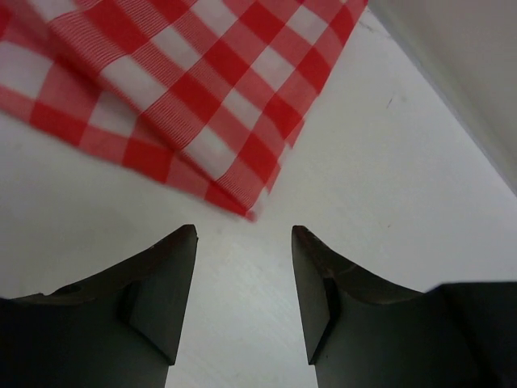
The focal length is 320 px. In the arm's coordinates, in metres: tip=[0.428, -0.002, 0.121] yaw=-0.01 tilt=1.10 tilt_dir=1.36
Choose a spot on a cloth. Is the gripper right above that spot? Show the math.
Cloth: at (191, 93)
Going straight down, the gripper lands at: (203, 241)
Gap right in the image ≈ -0.020 m
Gap up in the image ≈ 0.100 m
Image right, in the arm's axes = (cos(yaw), sin(yaw)) = (cos(-0.01), sin(-0.01)) = (1.000, -0.010)
Image up, in the arm's axes = (-sin(yaw), cos(yaw)) = (0.010, 1.000)
Move = gap right × image right + gap up × image up = -0.020 × (1.000, -0.010) + 0.100 × (0.010, 1.000) = (-0.019, 0.100) m
New position = tip + move = (0.428, -0.002) + (-0.019, 0.100) = (0.409, 0.098) m
Length of the move = √((-0.019)² + 0.100²) = 0.102 m
Lined up (within 0.02 m)? 0.102 ≥ 0.02, so no
